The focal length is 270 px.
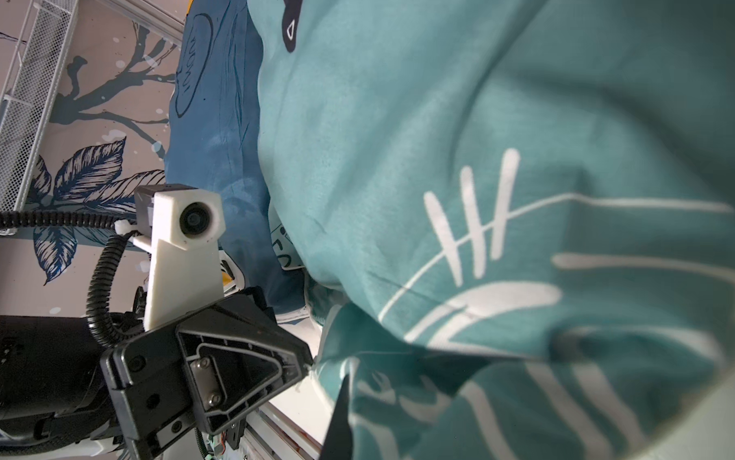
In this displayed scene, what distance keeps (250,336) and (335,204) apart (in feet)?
0.260

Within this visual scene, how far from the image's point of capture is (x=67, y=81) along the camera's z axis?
1.876ft

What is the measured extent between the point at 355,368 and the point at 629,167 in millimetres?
82

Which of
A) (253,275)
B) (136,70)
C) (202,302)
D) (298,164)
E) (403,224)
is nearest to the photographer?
(403,224)

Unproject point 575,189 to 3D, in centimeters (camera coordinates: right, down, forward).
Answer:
(4.1, -0.7, 5.5)

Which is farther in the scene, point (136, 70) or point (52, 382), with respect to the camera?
point (136, 70)

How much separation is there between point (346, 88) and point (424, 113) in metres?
0.045

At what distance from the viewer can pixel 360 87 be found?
9.9 centimetres

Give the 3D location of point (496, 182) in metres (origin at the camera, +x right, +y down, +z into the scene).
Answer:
(0.029, -0.010, 0.062)

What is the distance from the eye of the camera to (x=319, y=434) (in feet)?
0.992

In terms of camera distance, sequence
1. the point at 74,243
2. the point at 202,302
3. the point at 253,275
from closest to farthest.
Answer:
the point at 202,302 < the point at 253,275 < the point at 74,243

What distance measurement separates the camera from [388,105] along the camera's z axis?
3.41 inches

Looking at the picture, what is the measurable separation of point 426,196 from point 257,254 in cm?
30.6

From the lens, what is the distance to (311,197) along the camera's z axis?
12.8cm

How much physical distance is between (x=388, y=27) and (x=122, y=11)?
914mm

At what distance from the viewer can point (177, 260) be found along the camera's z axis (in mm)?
153

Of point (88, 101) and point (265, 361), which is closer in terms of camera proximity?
point (265, 361)

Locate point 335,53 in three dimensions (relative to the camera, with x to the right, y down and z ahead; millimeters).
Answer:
(-13, -67, 112)

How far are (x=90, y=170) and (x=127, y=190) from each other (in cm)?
7.4

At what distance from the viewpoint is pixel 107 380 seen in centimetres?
13.3

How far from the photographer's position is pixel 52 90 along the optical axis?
1.719 feet

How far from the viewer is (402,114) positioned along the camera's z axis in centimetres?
8.0

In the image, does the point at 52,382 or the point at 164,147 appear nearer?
the point at 52,382
